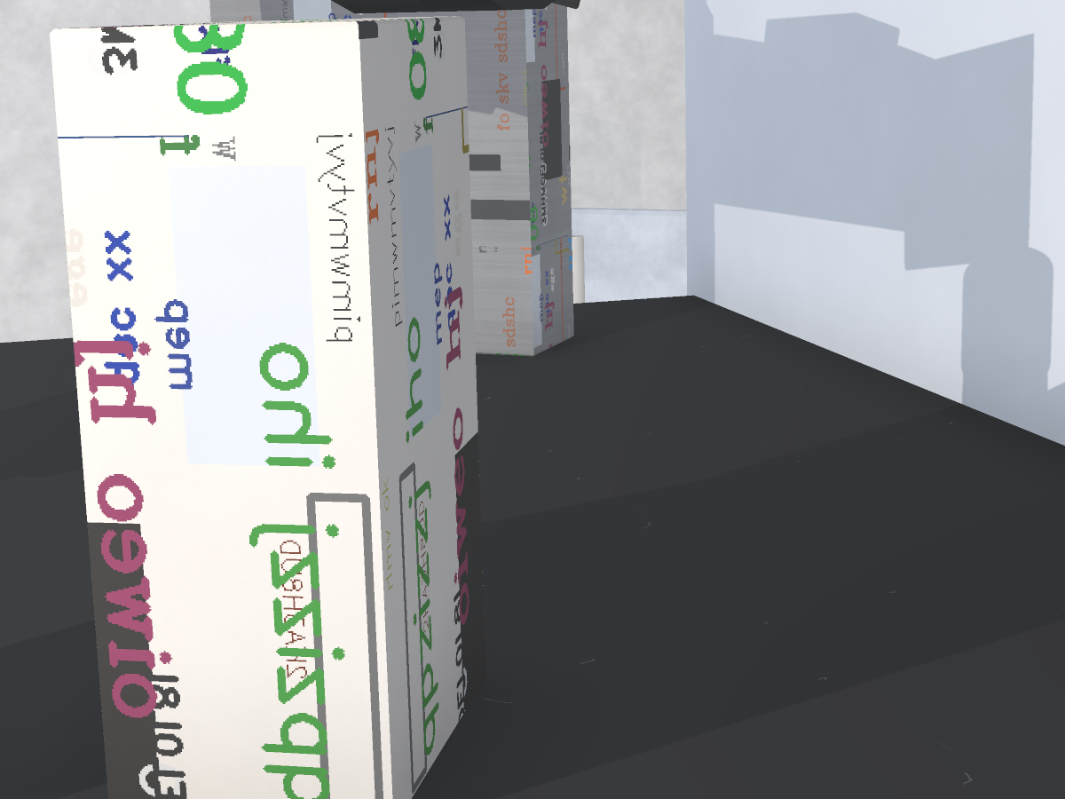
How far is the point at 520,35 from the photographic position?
35.19 inches

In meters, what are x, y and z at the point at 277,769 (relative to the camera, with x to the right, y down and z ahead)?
(-0.054, 0.079, 0.400)

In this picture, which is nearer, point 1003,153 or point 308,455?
point 308,455

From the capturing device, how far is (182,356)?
38.4 centimetres

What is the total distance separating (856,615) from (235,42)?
254mm

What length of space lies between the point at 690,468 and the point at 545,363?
220 mm

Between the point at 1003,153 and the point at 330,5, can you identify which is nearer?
the point at 1003,153

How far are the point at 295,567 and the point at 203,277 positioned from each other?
0.206 feet

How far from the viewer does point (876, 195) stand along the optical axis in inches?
33.78

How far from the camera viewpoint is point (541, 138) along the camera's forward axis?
919 millimetres

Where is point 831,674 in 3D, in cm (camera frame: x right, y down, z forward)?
(7.7, 7.0, 48.2)

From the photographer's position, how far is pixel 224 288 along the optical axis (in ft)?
1.245

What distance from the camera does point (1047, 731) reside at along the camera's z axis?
0.442 meters

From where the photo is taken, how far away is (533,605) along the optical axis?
544 millimetres

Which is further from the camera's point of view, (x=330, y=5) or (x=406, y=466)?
(x=330, y=5)

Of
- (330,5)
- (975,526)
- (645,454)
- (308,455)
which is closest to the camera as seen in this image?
(308,455)

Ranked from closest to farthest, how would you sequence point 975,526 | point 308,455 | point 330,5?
point 308,455
point 975,526
point 330,5

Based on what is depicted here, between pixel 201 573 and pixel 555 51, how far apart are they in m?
0.581

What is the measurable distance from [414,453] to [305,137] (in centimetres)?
7.7

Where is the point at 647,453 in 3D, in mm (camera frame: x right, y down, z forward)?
(44, 21, 722)

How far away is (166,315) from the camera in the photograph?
15.08 inches

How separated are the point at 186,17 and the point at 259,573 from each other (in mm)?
3364

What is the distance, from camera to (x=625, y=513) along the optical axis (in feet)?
2.094
